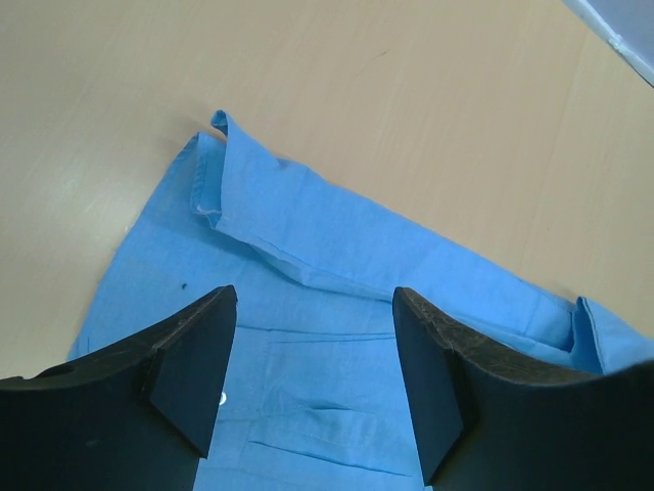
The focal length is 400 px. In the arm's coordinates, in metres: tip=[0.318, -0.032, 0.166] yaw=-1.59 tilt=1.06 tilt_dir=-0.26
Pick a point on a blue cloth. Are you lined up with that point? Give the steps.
Blue cloth: pixel (314, 256)
Where the gripper would land, going straight down: (242, 297)
Gap right in the image: about 0.047 m
Gap up in the image: about 0.029 m
Image right, in the arm's axes = (cos(yaw), sin(yaw)) = (cos(-1.59), sin(-1.59)) = (-0.019, -1.000)
Image up, in the arm's axes = (-sin(yaw), cos(yaw)) = (1.000, -0.019)
Move = gap right * image right + gap up * image up = 0.047 * (-0.019, -1.000) + 0.029 * (1.000, -0.019) = (0.028, -0.048) m
Target = tip + move = (0.318, -0.032) + (0.028, -0.048) = (0.346, -0.080) m
Length of the move = sqrt(0.028^2 + (-0.048)^2) = 0.056 m
Lined up (within 0.02 m)? 0.056 >= 0.02, so no
